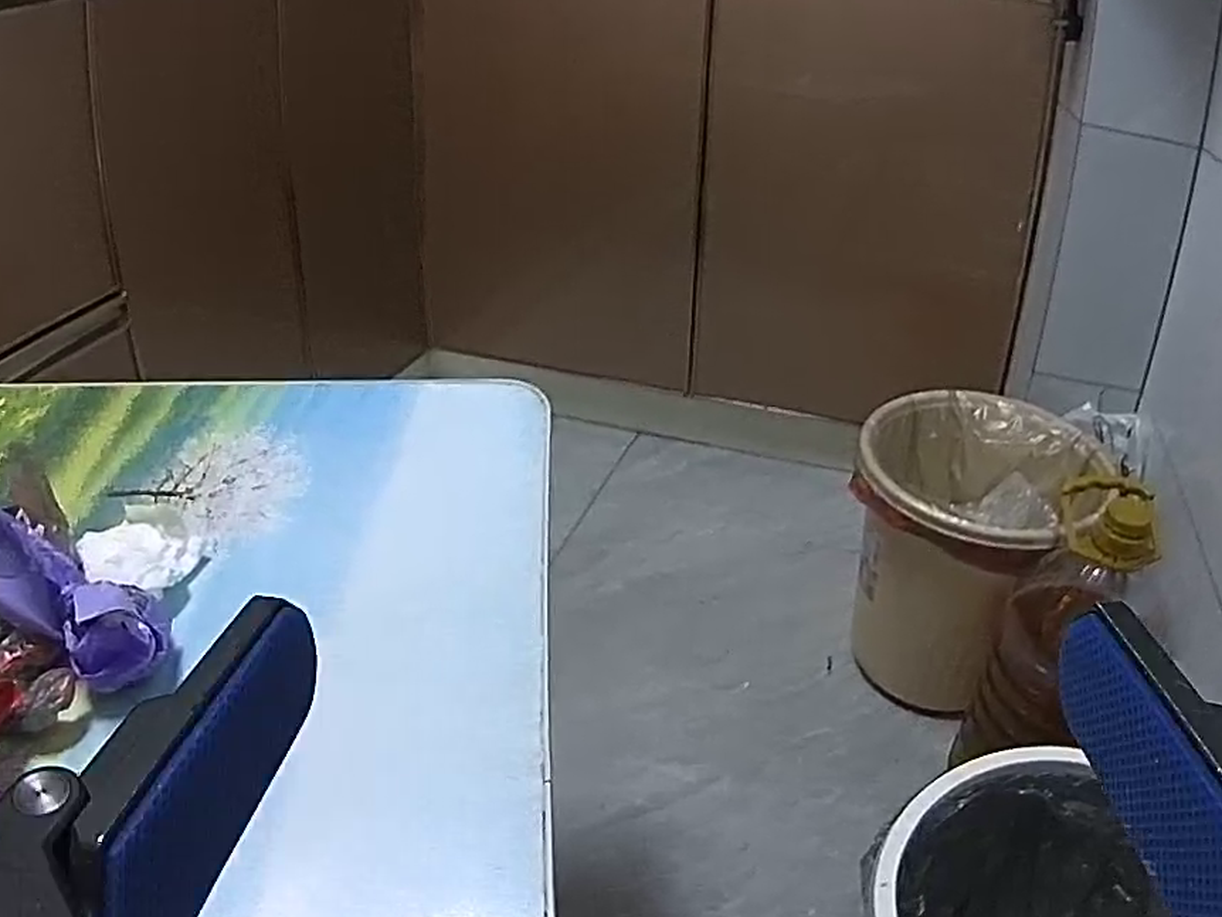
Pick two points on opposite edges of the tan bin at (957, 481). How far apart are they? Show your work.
Real size ≈ 33.8 cm
Edges: (856, 659), (1019, 401)
Size in the image = √((1019 − 856)² + (659 − 401)²) = 305 px
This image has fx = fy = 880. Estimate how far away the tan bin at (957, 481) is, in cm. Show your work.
Depth = focal length × real size ÷ size in the image = 880 × 33.8 ÷ 305 = 97.5 cm
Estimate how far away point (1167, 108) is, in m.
0.81
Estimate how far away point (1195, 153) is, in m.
0.82
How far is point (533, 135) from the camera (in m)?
1.22
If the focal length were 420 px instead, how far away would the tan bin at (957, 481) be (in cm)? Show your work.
Depth = focal length × real size ÷ size in the image = 420 × 33.8 ÷ 305 = 46.5 cm
